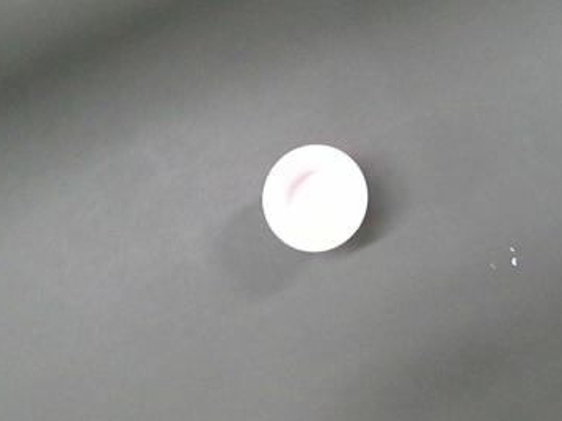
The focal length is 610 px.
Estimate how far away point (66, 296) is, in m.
0.528
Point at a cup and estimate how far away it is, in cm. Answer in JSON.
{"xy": [314, 198], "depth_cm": 46.4}
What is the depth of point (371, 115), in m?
0.519
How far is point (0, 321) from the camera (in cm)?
52.9
